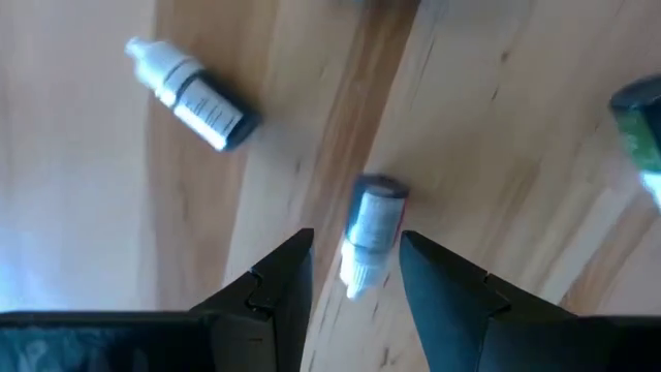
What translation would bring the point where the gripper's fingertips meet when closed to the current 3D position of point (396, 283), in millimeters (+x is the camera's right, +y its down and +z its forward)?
(16, 20, 27)

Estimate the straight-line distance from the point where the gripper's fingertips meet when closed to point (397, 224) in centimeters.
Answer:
1.6

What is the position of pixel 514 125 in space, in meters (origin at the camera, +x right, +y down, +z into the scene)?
(0.060, -0.021, 0.109)

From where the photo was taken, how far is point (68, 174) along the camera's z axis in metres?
0.150

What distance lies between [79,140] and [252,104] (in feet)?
0.272

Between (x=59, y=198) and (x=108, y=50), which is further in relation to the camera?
(x=59, y=198)

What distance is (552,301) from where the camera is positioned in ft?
0.416

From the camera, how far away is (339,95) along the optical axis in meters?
0.117

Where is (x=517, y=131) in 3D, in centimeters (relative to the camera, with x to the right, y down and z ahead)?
(6.1, -1.9, 11.0)

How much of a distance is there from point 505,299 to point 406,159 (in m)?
0.065

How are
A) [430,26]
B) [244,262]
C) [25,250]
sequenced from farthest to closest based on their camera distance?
[25,250], [244,262], [430,26]

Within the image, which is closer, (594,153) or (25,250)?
(594,153)

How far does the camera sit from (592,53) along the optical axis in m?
0.099

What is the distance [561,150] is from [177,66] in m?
0.129

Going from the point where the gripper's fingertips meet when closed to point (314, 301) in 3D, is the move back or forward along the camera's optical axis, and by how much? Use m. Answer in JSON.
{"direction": "forward", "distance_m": 0.038}

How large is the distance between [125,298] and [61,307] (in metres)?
0.045

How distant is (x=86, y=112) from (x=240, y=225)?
7.9cm

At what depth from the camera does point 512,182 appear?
11.5 cm

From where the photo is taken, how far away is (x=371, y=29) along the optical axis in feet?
0.354

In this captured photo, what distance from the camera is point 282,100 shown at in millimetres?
121

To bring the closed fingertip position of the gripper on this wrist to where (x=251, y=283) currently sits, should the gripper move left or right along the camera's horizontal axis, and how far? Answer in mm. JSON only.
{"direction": "left", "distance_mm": 27}

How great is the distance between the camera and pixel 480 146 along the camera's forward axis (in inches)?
4.47

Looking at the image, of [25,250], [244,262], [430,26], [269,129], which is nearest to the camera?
[430,26]

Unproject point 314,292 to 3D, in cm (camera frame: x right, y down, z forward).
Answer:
(-0.8, 4.5, 14.6)

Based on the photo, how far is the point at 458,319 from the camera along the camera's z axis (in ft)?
0.230

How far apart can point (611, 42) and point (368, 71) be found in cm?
7.2

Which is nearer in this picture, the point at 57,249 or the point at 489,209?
the point at 489,209
